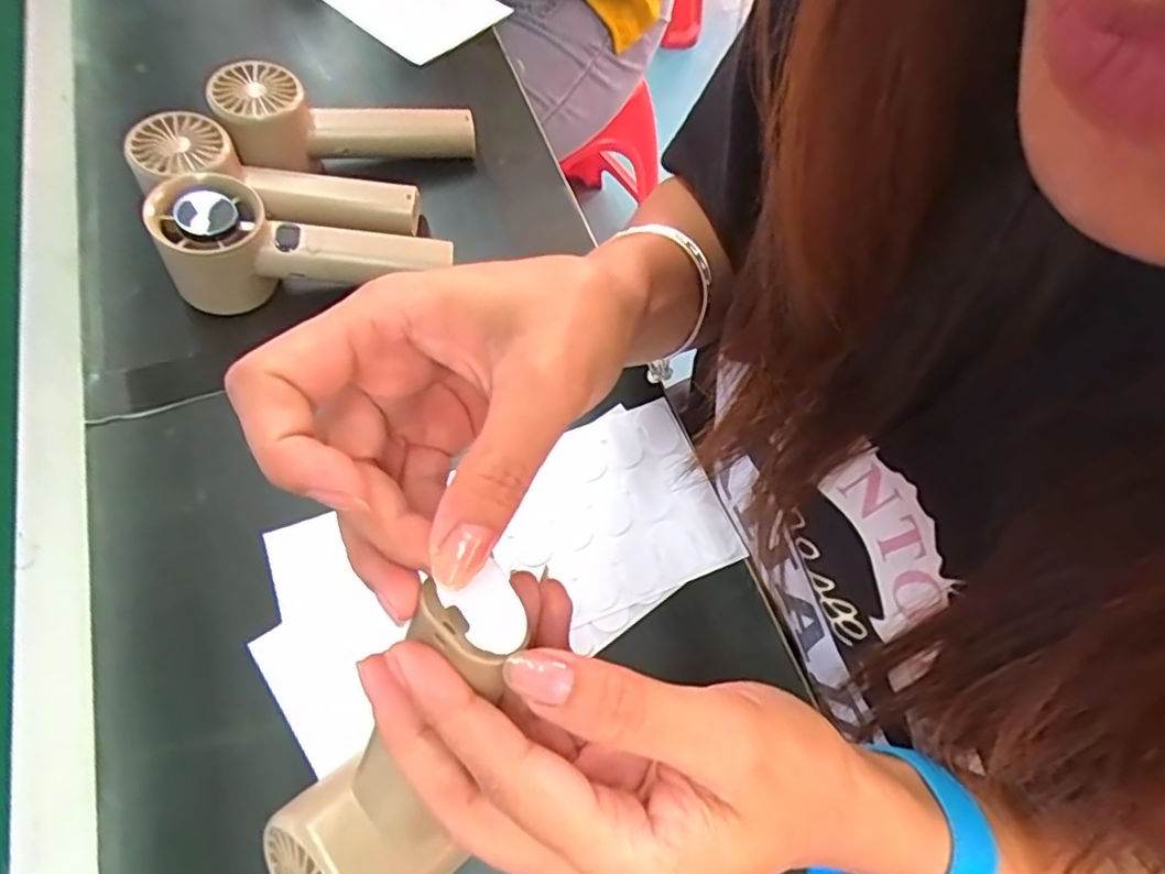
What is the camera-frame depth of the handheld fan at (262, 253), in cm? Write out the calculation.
Edge pixels: (164, 181), (450, 264)
Real size across the line of sight ≈ 17.4 cm
Size in pixels = √((450 - 164)² + (264 - 181)²) = 298 px
Focal length ≈ 680 px
Depth = focal length · real size / size in pixels = 680 · 17.4 / 298 = 39.7 cm
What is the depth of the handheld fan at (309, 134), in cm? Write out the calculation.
Edge pixels: (206, 102), (475, 132)
Real size across the line of sight ≈ 17.8 cm
Size in pixels = √((475 - 206)² + (132 - 102)²) = 271 px
Depth = focal length · real size / size in pixels = 680 · 17.8 / 271 = 44.7 cm
